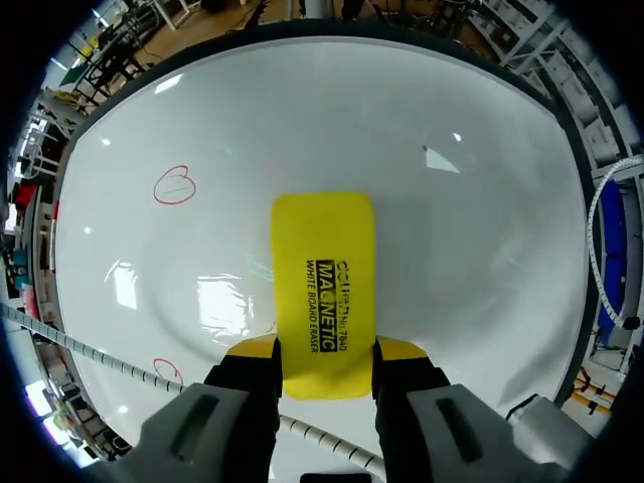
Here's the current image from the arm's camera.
Looking at the spot at pixel <482, 276> and the spot at pixel <292, 362>, the one further back is the spot at pixel <482, 276>.
Weighing the spot at pixel <205, 89> against the spot at pixel <290, 345> for camera distance, the nearer is the spot at pixel <290, 345>.
The camera's distance to the spot at pixel <478, 351> comes out to 119 millimetres.
Taking depth into account, the spot at pixel <205, 89> and the spot at pixel <292, 362> are 221 millimetres apart.
From where the picture was taken, the spot at pixel <331, 347> is about 86 millimetres away.
In the real scene, the spot at pixel <290, 345> and the spot at pixel <478, 351> are separated by 143 millimetres, point to point.
The camera's distance to the spot at pixel <331, 309> comes out to 87 millimetres.
